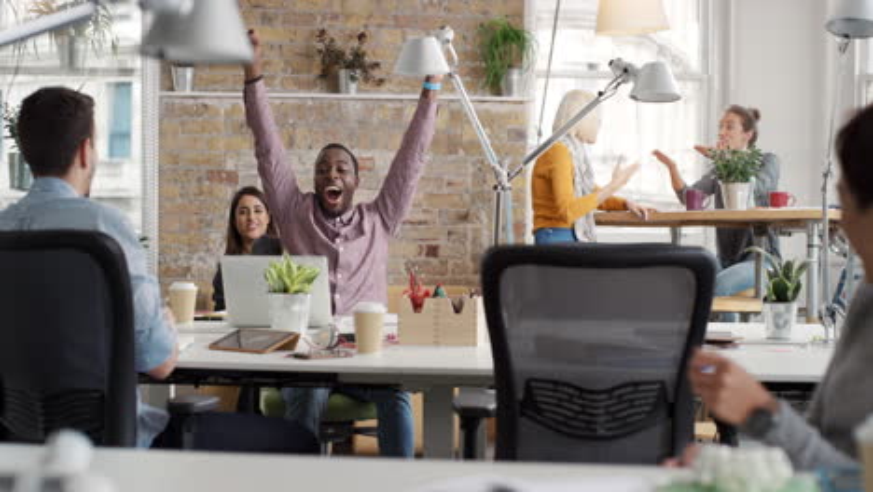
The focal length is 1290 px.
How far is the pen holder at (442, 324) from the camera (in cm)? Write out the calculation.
Endpoints: (397, 322), (485, 322)
Physical size ≈ 22.5 cm
Size in pixels = 485 - 397 = 88 px
Depth = focal length · physical size / size in pixels = 1290 · 22.5 / 88 = 329.8 cm
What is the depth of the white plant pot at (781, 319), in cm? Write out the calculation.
Endpoints: (779, 302), (779, 340)
Physical size ≈ 10.4 cm
Size in pixels = 340 - 302 = 38 px
Depth = focal length · physical size / size in pixels = 1290 · 10.4 / 38 = 353.1 cm
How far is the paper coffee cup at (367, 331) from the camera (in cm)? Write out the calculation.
Endpoints: (369, 302), (369, 354)
Physical size ≈ 12.5 cm
Size in pixels = 354 - 302 = 52 px
Depth = focal length · physical size / size in pixels = 1290 · 12.5 / 52 = 310.1 cm
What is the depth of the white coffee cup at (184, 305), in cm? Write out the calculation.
Endpoints: (182, 280), (182, 324)
Physical size ≈ 12.9 cm
Size in pixels = 324 - 280 = 44 px
Depth = focal length · physical size / size in pixels = 1290 · 12.9 / 44 = 378.2 cm
